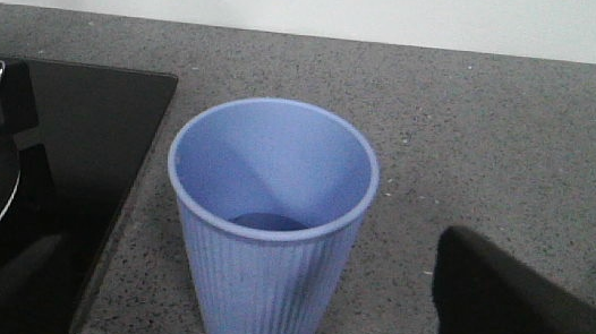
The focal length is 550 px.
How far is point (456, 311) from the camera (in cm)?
10.6
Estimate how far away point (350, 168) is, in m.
0.238
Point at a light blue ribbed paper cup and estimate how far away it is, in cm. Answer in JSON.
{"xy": [260, 167], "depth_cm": 26.6}
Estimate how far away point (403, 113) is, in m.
0.441
